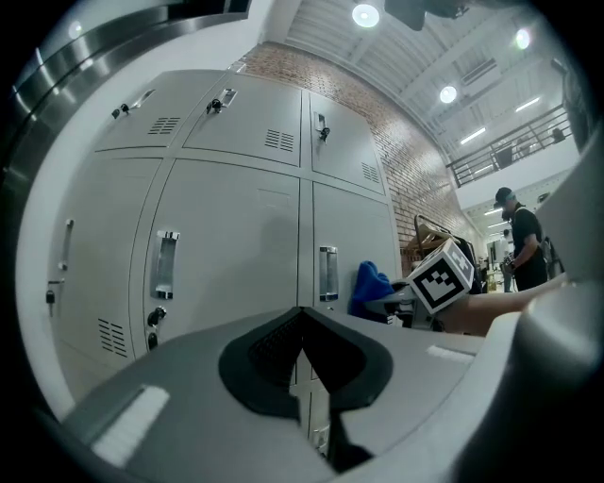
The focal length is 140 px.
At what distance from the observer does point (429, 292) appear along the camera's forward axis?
0.143 metres

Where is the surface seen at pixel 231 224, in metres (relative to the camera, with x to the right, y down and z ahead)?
(-0.121, -0.027, 0.228)

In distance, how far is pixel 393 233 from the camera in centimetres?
38.4

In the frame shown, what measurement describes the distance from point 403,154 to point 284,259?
3.154 meters

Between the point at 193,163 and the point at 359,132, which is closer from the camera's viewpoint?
the point at 193,163

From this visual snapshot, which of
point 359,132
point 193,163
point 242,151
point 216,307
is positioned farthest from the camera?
point 359,132

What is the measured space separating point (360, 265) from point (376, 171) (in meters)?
0.350

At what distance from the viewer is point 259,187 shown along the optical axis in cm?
26.0

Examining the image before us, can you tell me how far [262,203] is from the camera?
25.6 cm

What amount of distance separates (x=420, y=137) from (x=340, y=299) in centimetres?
545.4

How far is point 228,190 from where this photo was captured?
238mm

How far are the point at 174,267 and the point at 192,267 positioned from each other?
0.033 metres

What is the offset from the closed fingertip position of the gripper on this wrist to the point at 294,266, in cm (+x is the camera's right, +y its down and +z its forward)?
(-2.2, -0.7, 14.3)

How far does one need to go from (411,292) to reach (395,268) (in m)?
0.201

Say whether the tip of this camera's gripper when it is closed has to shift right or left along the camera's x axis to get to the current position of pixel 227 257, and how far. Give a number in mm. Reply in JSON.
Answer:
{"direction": "left", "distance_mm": 129}

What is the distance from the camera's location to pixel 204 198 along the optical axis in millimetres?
218

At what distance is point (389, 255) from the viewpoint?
356 mm

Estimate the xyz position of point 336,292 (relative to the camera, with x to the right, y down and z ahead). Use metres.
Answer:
(0.068, 0.105, 0.271)

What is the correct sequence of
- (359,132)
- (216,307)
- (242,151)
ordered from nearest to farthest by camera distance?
1. (216,307)
2. (242,151)
3. (359,132)

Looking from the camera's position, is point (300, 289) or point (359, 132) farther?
point (359, 132)

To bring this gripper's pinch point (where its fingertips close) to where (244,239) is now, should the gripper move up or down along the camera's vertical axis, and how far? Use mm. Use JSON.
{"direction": "up", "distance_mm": 56}

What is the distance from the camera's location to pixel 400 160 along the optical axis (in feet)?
6.456

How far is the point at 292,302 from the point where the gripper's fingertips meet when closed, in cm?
14.0

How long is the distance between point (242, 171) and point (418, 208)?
2.498 m

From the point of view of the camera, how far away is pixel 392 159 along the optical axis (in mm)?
1850

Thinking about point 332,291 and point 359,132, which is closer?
point 332,291

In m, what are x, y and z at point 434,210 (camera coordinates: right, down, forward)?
(2.512, -0.572, 2.113)
